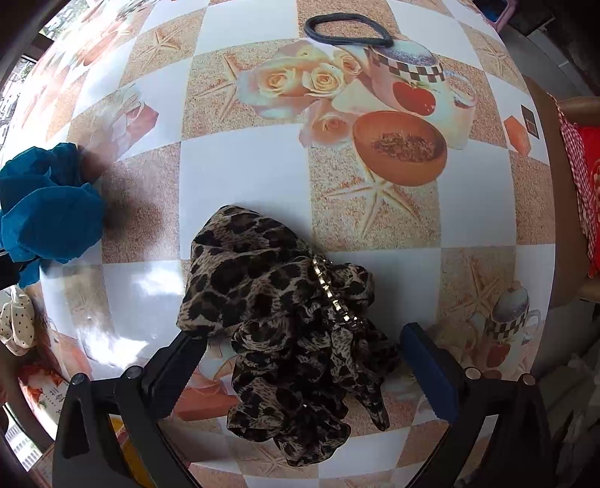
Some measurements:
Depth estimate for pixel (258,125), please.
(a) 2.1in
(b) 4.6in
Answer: b
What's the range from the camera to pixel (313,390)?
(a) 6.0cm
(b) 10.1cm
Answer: b
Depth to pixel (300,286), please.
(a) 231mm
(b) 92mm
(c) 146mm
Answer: b
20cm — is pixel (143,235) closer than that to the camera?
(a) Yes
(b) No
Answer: a
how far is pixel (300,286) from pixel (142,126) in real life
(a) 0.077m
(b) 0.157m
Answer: b
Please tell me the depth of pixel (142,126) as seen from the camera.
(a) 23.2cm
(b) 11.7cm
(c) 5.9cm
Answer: b
